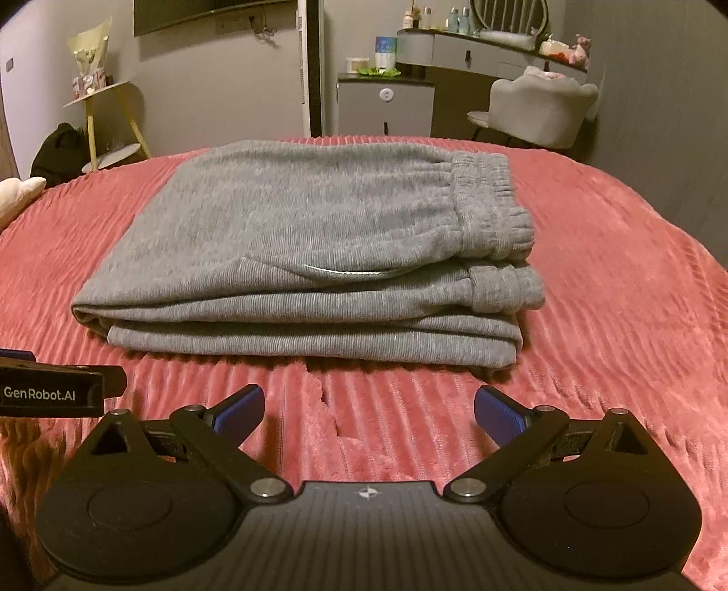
Operator: Locate a small grey cabinet with one point.
Robot: x=384, y=104
Operator: Pick the nearer of the spot at x=352, y=238 and the pale upholstered chair located at x=542, y=109.
Robot: The spot at x=352, y=238
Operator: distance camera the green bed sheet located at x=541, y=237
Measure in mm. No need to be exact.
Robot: Not in view
